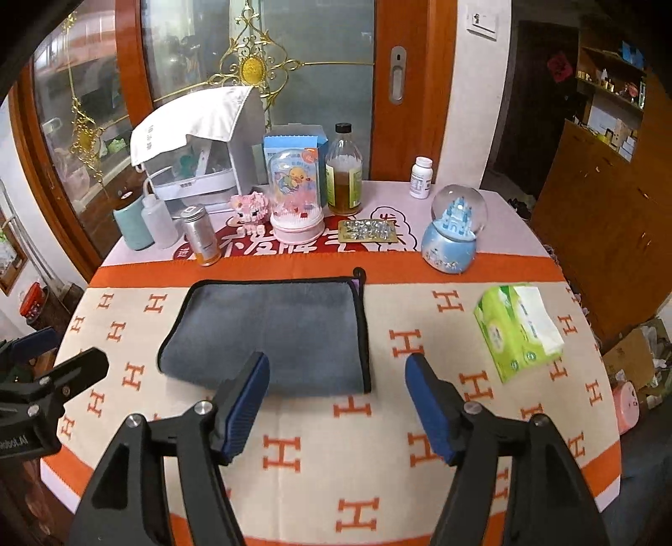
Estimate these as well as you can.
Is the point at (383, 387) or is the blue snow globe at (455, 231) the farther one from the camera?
blue snow globe at (455, 231)
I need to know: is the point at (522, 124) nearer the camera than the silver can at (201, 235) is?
No.
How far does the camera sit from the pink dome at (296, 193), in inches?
17.6
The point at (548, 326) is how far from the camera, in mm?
277
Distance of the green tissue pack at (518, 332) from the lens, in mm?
281
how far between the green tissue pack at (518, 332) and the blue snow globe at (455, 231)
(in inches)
7.6
